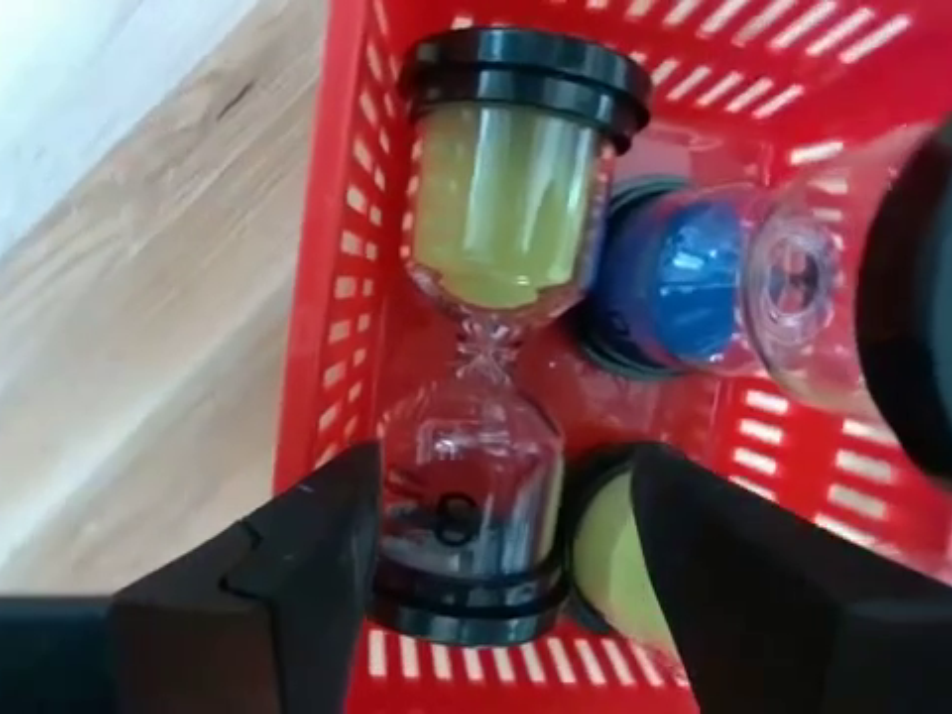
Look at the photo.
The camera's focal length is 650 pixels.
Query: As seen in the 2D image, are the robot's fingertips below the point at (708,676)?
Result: No.
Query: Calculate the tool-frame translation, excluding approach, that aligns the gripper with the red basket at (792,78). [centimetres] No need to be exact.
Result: The in-plane displacement from the gripper axis to the red basket at (792,78) amounts to 6 centimetres right and 6 centimetres up.
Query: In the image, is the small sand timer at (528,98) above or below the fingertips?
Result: In the image, the small sand timer at (528,98) is above the fingertips.
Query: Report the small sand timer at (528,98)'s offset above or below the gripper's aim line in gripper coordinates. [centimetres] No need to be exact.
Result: For the arm to point straight at the small sand timer at (528,98), its up/down shift in the end effector's frame is 6 centimetres up.
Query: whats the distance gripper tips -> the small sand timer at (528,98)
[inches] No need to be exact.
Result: The fingertips are 2 inches from the small sand timer at (528,98).
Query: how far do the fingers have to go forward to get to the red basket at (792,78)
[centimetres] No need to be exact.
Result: 5 centimetres forward.
